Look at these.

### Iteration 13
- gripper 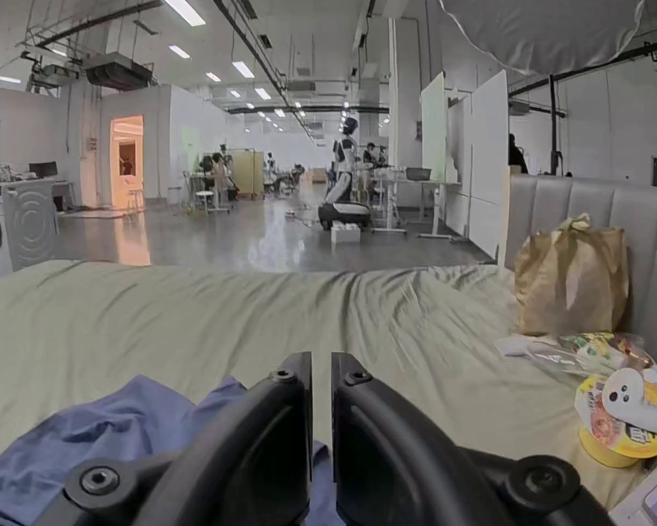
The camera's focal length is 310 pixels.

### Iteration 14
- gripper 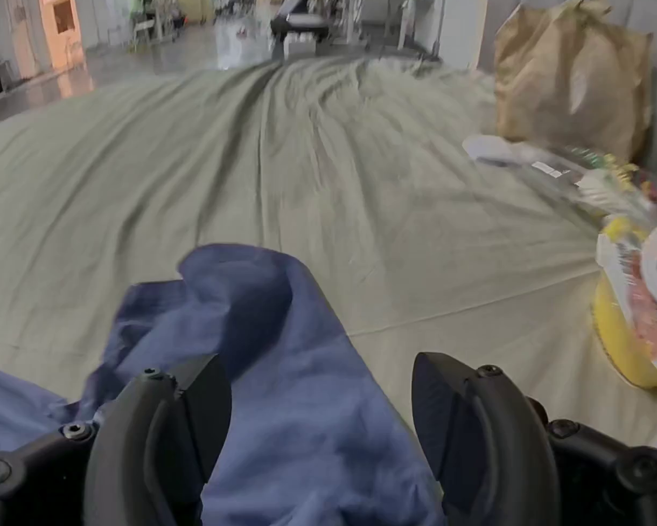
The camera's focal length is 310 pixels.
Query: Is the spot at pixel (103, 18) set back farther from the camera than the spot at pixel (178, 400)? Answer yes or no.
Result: Yes
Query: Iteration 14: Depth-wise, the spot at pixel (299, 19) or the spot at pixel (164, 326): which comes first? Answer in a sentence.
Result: The spot at pixel (164, 326) is closer.
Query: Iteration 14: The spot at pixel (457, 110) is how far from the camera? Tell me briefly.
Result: 0.47 m or so.
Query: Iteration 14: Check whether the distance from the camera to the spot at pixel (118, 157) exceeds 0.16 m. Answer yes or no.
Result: Yes
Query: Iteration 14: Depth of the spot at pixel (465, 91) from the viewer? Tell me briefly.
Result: 0.55 m, roughly.
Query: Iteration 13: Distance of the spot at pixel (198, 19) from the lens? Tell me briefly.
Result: Approximately 3.57 m.
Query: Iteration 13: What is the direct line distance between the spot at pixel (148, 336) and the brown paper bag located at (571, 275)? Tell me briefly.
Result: Estimated: 0.91 m.
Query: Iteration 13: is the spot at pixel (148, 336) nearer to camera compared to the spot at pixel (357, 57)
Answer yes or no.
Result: Yes
